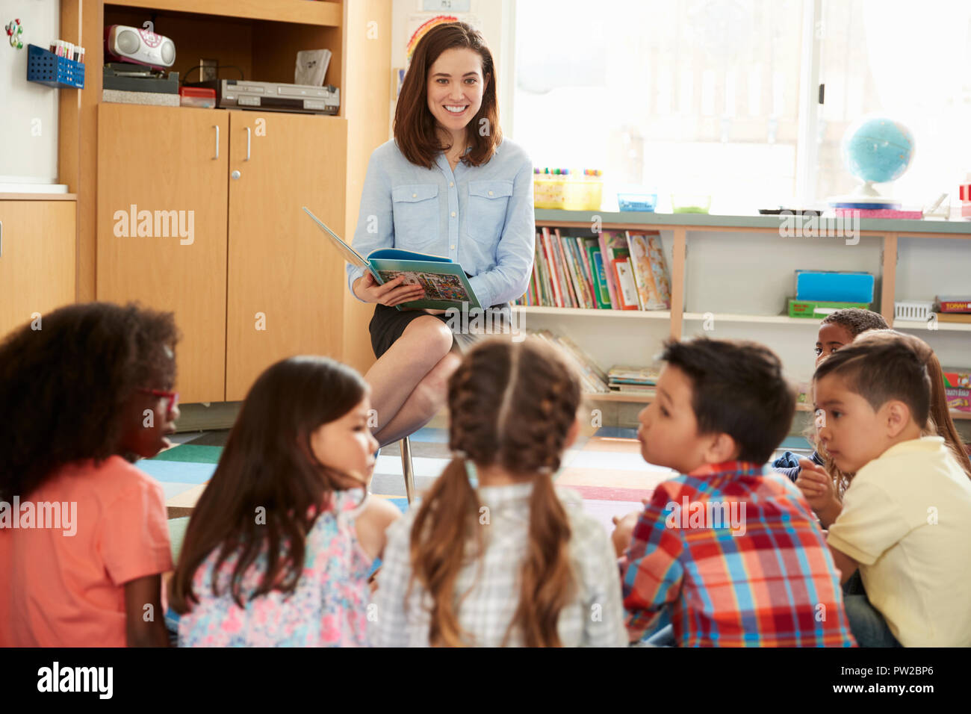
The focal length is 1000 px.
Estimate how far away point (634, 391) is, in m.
3.832
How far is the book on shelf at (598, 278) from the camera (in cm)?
383.4
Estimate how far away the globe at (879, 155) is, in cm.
366.2
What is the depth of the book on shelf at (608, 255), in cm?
382.2
